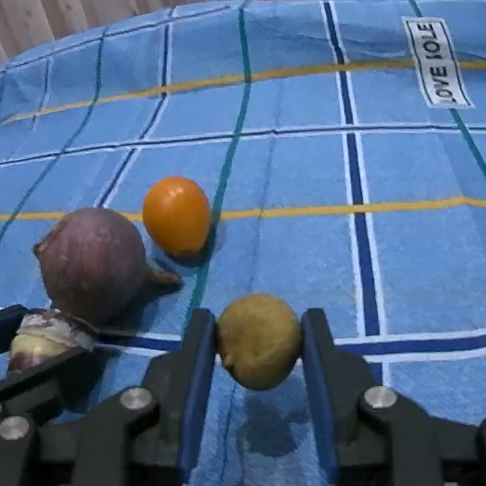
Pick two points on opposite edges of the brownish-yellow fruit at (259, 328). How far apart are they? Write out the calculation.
Actual size: about 2.8 cm
Edge pixels: (259, 293), (259, 390)
Size in pixels = 390 - 293 = 97 px
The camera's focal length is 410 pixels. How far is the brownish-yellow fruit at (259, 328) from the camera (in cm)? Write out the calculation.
Depth = focal length * actual size / size in pixels = 410 * 2.8 / 97 = 11.8 cm
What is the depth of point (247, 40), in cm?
32.6
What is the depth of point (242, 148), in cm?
26.1
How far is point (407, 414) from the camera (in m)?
0.071
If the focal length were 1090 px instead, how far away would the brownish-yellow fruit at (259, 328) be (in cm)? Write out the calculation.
Depth = focal length * actual size / size in pixels = 1090 * 2.8 / 97 = 31.5 cm
